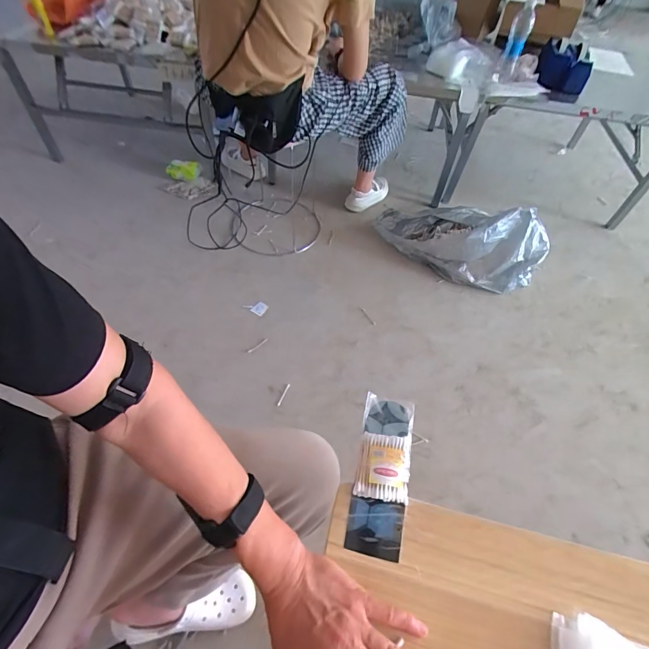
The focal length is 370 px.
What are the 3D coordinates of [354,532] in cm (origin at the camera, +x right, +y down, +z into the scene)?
(3.3, 22.9, 40.2)

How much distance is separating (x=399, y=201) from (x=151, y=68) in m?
1.08

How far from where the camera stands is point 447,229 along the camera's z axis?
1.39m

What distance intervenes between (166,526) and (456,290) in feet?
3.83

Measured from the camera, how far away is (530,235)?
1231mm

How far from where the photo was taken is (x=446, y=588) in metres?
0.38

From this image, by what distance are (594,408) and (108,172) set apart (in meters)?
2.03

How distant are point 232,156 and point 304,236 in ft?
1.61

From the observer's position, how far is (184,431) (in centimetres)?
32.3

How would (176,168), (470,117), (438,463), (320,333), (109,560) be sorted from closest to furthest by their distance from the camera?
1. (109,560)
2. (438,463)
3. (320,333)
4. (470,117)
5. (176,168)

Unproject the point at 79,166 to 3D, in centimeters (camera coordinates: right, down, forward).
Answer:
(-107.0, -68.9, 159.4)

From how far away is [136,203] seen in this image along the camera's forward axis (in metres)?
1.52

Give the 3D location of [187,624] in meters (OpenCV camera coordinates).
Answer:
(-0.247, 0.542, 0.660)

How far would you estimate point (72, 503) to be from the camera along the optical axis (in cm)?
37.3

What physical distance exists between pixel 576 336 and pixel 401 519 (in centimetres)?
112.9

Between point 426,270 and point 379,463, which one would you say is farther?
point 426,270

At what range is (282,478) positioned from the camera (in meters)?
0.49

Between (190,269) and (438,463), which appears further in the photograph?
(190,269)

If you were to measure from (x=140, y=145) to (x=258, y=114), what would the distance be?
3.253 ft

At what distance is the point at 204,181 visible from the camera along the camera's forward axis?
1555mm

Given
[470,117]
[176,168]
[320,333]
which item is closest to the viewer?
[320,333]

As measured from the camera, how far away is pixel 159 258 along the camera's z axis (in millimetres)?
1364

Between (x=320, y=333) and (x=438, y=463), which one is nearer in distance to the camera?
(x=438, y=463)
